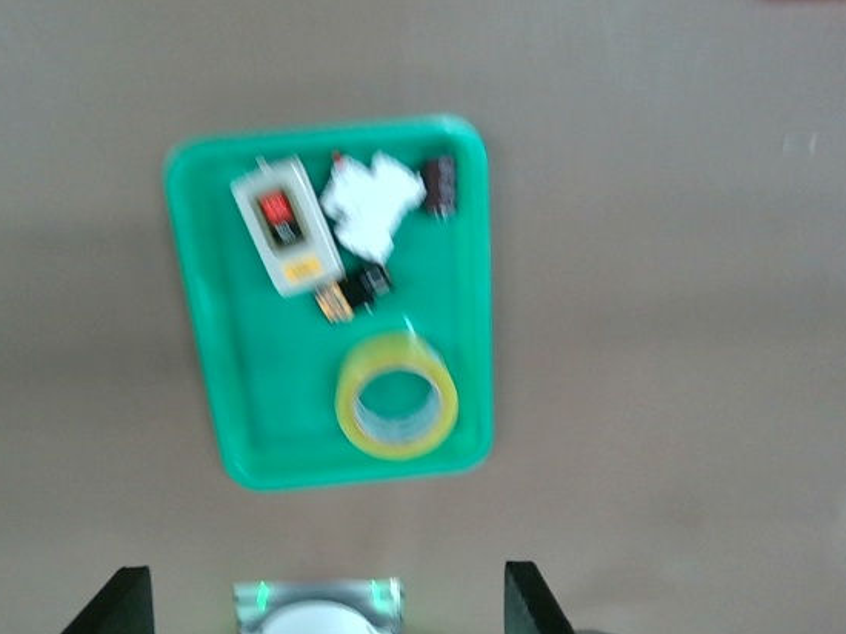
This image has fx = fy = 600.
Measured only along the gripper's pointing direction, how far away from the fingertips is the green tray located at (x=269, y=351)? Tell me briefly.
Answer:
16.0 inches ahead.
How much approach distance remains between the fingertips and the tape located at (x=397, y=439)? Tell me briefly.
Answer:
About 15.8 inches along the axis.
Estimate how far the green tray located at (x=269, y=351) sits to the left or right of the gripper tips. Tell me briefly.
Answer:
3.3 inches to the left.
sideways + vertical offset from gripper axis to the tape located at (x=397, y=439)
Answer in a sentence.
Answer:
Shift 1.4 inches to the right and 2.3 inches down.
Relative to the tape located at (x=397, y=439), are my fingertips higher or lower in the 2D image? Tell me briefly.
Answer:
In the 2D image, the fingertips appear lower than the tape located at (x=397, y=439).
